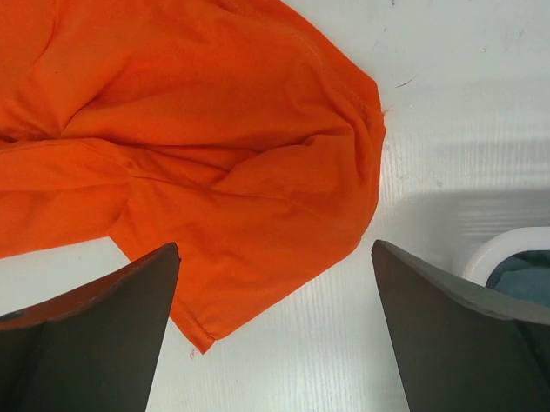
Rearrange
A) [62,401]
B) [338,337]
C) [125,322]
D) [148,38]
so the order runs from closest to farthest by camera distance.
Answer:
[62,401], [125,322], [148,38], [338,337]

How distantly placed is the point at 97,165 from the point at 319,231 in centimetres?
20.4

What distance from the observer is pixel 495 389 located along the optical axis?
0.068 m

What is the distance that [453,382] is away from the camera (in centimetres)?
8.2

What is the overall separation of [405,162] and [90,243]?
302 mm

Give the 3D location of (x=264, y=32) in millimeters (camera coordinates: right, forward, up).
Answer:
(-9, 274, 140)

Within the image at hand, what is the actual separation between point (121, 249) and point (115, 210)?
0.039 m

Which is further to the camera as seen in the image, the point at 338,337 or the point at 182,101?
the point at 338,337

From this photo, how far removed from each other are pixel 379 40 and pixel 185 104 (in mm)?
169

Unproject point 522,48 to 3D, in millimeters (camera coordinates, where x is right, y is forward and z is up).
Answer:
(196, 266, 125)

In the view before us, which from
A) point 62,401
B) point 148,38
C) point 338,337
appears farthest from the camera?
point 338,337

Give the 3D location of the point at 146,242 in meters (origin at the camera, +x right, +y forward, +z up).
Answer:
(-0.120, 0.318, -0.035)

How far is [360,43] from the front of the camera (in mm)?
277

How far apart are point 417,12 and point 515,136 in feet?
0.426

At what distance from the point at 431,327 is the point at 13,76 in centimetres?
36.0

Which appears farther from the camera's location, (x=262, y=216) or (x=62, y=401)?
(x=262, y=216)

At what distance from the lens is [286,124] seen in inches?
11.18

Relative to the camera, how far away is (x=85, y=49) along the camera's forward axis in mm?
279

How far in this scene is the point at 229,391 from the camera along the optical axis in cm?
34.4

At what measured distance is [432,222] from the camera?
0.974 feet

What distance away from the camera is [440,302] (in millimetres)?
88

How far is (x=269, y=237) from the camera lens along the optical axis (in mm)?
308
